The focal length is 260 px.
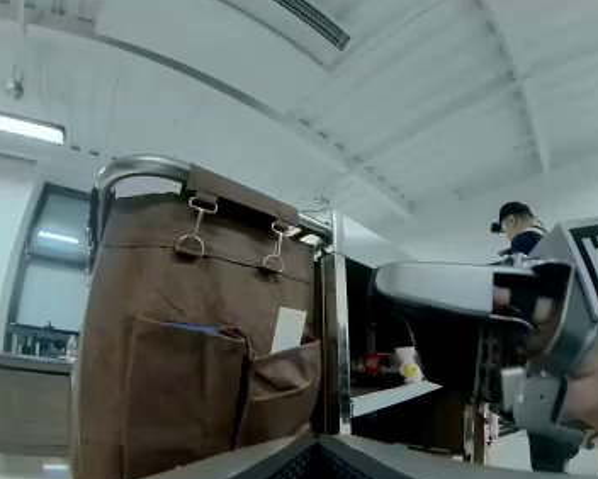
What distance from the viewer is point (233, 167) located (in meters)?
2.972

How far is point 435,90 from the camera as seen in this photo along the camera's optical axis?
2172 millimetres

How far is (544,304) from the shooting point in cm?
11.0

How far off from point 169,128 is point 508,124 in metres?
3.414

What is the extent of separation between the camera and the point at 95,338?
0.211 meters

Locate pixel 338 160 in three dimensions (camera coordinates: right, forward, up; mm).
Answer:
(447, 3000, 924)

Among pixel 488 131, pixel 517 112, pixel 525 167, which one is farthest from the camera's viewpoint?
pixel 525 167

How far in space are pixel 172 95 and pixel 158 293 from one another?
2.416 meters

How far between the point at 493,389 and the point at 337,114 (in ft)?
9.289

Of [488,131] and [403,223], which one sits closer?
[488,131]

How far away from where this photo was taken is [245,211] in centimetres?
32.1

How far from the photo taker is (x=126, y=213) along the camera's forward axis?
0.912 feet

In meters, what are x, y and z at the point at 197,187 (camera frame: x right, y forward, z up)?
(-0.109, 0.280, 0.059)

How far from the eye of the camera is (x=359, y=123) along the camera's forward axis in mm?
2663

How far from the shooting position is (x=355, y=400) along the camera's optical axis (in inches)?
13.65

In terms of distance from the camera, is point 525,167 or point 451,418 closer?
point 451,418

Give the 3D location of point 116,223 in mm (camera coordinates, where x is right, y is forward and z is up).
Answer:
(-209, 273, 28)

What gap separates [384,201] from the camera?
3680 mm

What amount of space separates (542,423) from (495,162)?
3.747m

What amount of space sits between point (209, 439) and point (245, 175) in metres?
3.118

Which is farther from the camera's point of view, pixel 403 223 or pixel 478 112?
pixel 403 223

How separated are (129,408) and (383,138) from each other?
3141mm

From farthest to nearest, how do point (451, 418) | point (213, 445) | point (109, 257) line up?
1. point (451, 418)
2. point (109, 257)
3. point (213, 445)
